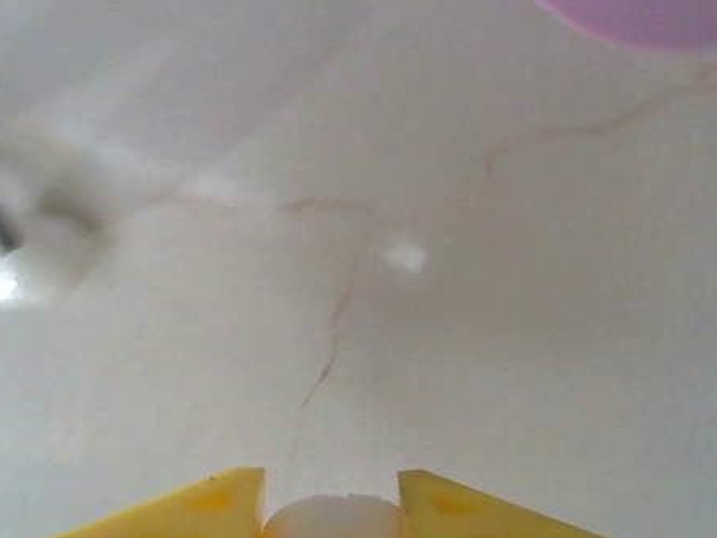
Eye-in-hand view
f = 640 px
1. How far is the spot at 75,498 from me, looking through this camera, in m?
0.153 m
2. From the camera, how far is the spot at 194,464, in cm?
13.9 cm
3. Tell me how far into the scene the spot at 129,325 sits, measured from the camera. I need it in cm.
12.0 cm
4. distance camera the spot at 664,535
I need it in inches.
5.0 in
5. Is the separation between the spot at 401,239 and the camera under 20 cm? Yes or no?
Yes
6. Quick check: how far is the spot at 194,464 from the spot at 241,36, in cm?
9.3 cm
